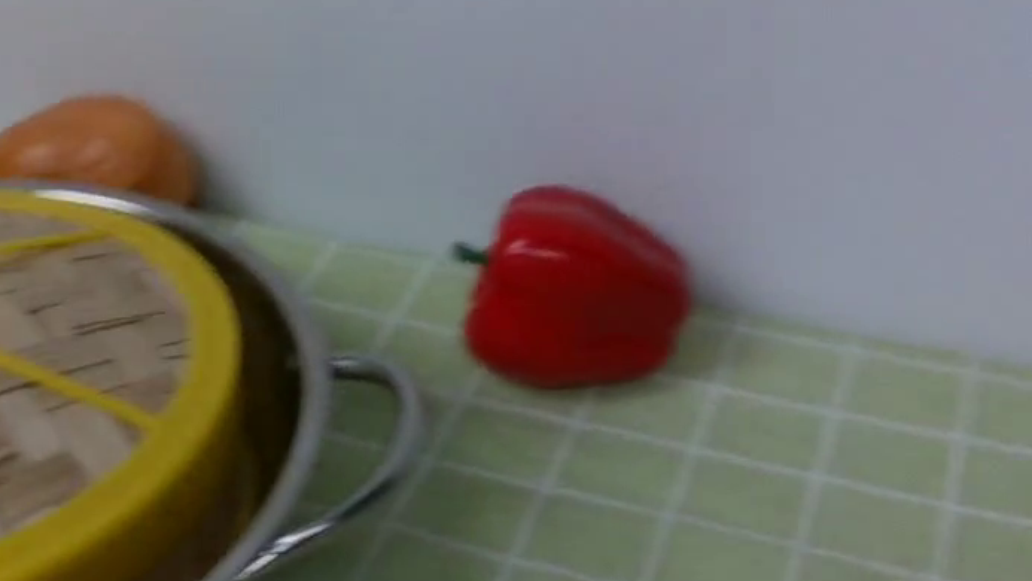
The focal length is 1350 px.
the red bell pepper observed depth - 49.9 centimeters
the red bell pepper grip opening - 8.2 centimeters
